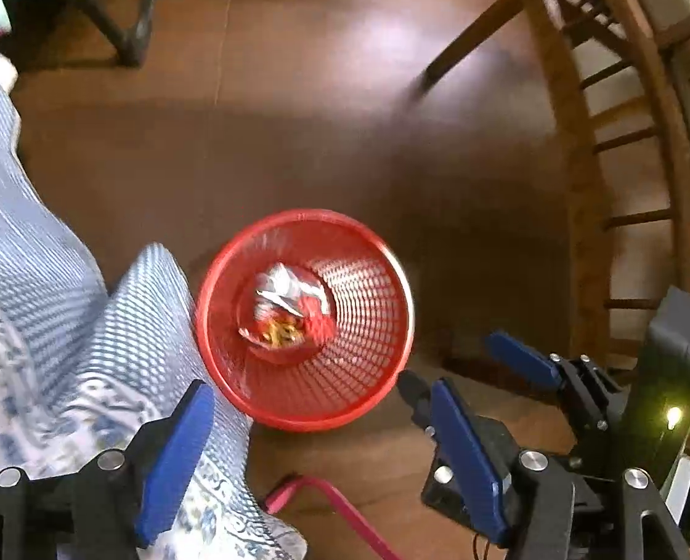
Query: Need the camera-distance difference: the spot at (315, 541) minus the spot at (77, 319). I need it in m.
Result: About 0.323 metres
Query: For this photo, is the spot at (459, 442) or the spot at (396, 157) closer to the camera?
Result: The spot at (459, 442)
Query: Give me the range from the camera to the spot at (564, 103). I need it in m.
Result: About 0.339 metres
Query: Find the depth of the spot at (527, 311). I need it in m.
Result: About 0.665 metres
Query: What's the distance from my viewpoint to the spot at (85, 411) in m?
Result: About 0.109 metres
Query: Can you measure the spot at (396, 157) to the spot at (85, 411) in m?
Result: About 0.564 metres
